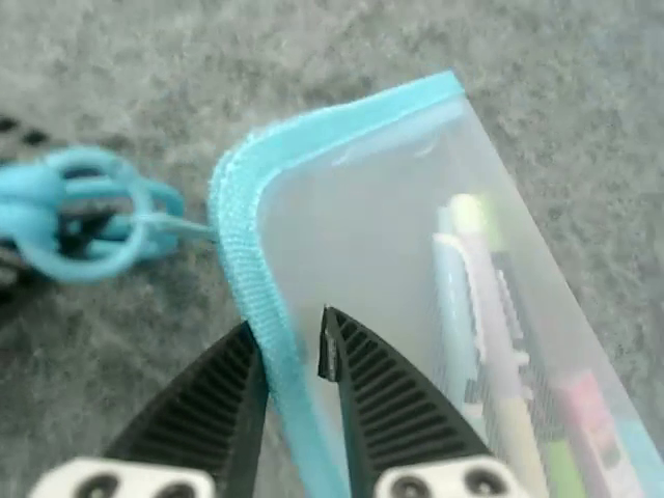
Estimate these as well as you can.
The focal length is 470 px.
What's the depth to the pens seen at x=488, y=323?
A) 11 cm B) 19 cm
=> B) 19 cm
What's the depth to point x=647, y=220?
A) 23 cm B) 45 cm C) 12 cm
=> A) 23 cm
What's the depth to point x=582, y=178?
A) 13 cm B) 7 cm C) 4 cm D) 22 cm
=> D) 22 cm
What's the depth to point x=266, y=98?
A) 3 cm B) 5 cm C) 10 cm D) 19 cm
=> D) 19 cm
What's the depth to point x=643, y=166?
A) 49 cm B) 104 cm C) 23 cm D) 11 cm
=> C) 23 cm
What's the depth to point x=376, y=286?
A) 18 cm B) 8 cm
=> A) 18 cm
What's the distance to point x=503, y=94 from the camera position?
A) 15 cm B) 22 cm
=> B) 22 cm
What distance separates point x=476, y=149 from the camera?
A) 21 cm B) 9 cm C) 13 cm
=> A) 21 cm
